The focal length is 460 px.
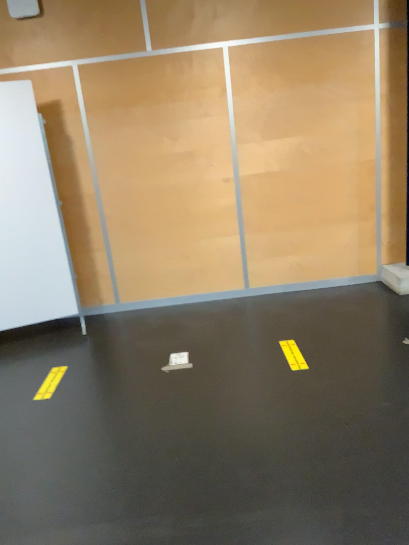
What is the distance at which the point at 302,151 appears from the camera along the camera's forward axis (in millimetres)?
3748

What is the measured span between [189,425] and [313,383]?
76 centimetres

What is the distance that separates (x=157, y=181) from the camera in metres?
3.80

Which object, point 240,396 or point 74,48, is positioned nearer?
point 240,396

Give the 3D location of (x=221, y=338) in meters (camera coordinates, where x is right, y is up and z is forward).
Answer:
(0.13, -0.52, 3.32)

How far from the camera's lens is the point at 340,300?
12.4 feet

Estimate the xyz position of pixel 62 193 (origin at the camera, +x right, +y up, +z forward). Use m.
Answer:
(-1.16, 0.59, 3.72)

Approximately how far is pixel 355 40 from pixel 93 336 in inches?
121

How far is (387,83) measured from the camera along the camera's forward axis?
361 cm

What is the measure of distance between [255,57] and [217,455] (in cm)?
290

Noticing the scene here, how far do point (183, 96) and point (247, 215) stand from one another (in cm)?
109

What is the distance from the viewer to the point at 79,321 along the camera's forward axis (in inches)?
151

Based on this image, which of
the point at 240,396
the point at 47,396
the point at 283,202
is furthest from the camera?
the point at 283,202

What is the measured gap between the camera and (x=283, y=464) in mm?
1991

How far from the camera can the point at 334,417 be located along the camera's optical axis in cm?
227

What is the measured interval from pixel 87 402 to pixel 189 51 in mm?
2663

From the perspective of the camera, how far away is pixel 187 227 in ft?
12.8

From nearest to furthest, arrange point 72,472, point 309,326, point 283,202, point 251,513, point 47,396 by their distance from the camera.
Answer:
point 251,513, point 72,472, point 47,396, point 309,326, point 283,202

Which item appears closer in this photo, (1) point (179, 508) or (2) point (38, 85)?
(1) point (179, 508)

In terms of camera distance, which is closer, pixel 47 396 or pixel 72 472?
pixel 72 472

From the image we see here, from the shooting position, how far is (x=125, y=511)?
1.84 metres

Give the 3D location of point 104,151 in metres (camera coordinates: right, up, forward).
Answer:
(-0.81, 0.94, 3.72)

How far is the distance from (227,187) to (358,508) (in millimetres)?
2646
